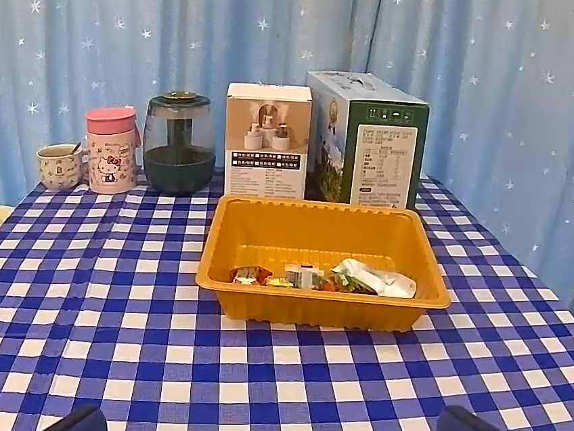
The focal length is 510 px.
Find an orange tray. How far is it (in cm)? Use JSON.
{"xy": [273, 235], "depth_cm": 69.6}
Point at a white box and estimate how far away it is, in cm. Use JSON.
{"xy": [269, 118], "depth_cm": 75.9}
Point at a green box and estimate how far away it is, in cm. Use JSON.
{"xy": [367, 137], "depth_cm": 70.1}
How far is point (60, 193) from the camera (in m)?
0.832
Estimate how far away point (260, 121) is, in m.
0.762
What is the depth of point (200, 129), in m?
0.834
